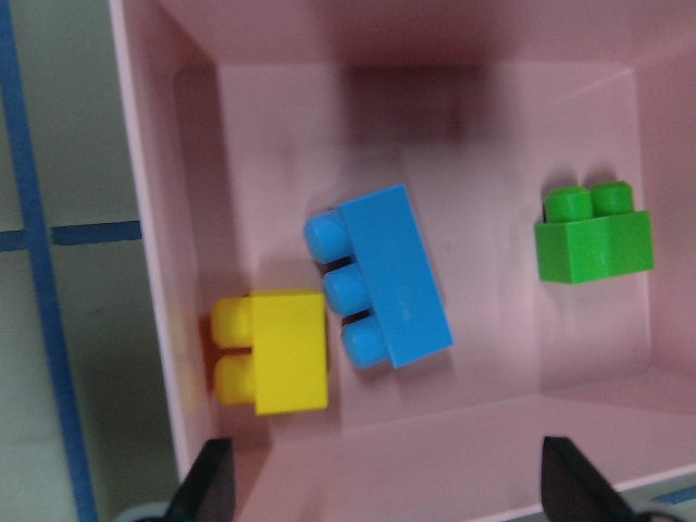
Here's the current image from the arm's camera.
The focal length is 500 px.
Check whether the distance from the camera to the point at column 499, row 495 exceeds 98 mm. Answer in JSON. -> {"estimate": true}
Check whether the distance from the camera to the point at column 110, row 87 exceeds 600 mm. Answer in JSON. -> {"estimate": false}
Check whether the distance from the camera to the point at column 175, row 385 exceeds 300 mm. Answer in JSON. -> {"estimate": false}
